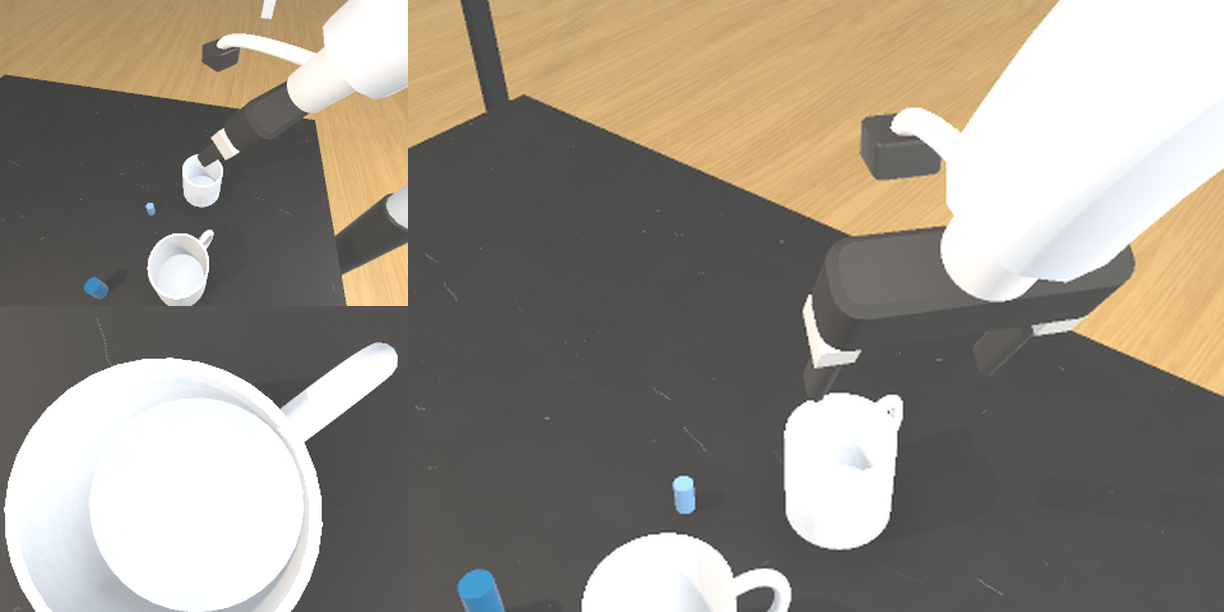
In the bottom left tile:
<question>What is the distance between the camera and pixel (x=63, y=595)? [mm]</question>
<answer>about 220 mm</answer>
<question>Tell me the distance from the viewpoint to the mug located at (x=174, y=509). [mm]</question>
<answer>about 275 mm</answer>
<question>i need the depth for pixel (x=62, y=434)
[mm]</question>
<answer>about 220 mm</answer>
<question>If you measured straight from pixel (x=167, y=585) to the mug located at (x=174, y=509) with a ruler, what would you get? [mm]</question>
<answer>about 25 mm</answer>
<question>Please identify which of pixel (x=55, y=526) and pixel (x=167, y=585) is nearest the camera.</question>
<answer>pixel (x=55, y=526)</answer>
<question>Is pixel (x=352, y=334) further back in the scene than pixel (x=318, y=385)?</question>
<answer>yes</answer>
